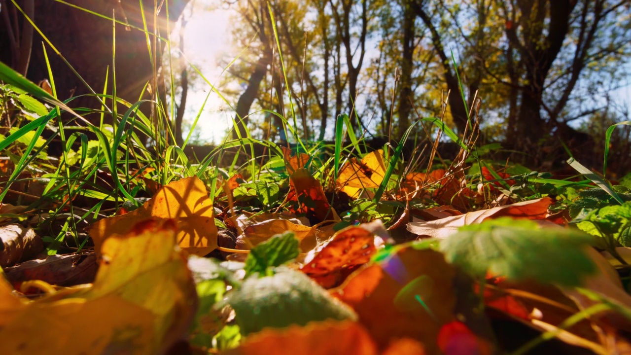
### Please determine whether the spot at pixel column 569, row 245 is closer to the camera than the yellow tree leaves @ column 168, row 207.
Yes

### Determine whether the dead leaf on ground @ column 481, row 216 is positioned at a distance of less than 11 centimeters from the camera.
No

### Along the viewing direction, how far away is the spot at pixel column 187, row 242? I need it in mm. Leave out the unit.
229

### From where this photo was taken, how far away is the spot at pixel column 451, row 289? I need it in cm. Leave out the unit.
13.1

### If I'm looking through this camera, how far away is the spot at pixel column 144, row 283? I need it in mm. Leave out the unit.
120

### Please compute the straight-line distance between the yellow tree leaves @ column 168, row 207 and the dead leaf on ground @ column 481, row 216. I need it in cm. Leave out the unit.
18.9

